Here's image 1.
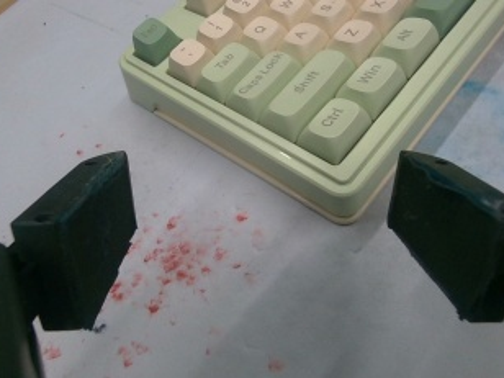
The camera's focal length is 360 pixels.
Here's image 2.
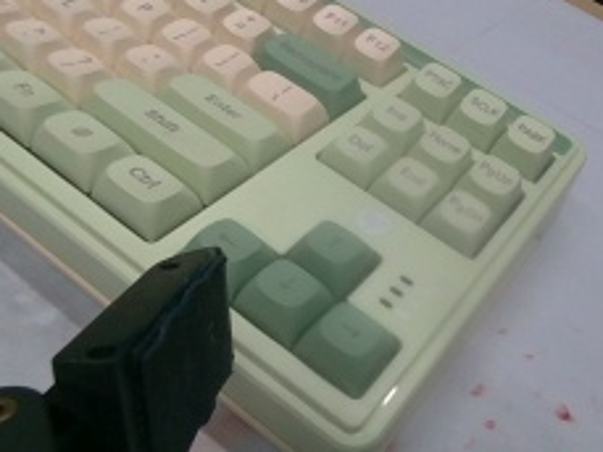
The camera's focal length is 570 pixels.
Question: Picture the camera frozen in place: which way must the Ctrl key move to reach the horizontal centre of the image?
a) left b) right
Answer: b

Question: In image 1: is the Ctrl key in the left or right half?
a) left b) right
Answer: b

